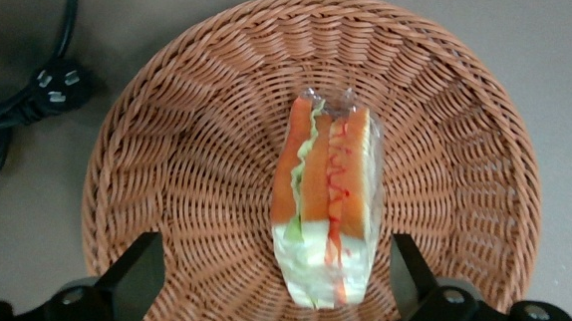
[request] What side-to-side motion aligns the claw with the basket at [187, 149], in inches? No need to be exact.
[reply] left 3
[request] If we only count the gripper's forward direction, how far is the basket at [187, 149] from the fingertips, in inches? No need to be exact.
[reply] 5
